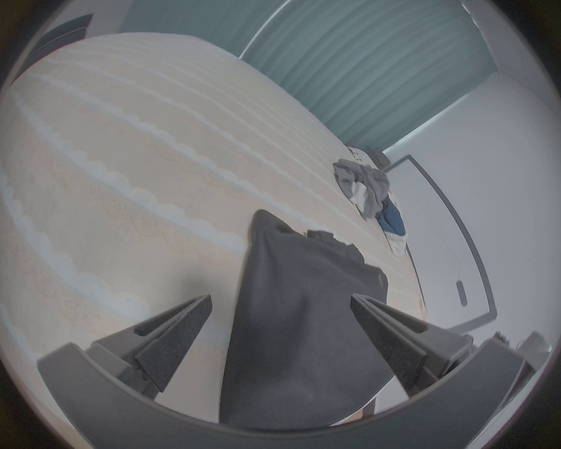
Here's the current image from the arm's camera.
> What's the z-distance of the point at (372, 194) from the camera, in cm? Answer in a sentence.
From the lens, the point at (372, 194) is about 43.0 cm away.
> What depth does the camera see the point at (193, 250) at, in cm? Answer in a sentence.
The picture puts the point at (193, 250) at a depth of 10.9 cm.
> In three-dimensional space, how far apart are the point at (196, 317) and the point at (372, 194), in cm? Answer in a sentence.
The distance of the point at (196, 317) from the point at (372, 194) is about 51.5 cm.
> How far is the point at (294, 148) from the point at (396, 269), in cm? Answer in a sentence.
A string stretched from the point at (294, 148) to the point at (396, 269) would measure 57.9 cm.
